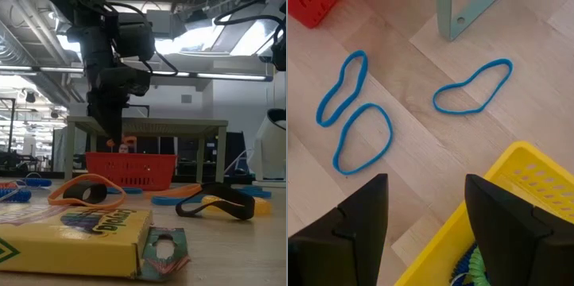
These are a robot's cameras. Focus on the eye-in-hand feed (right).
gripper lateral delta to the yellow basket at (534, 183) (cm; count right as positive): +8
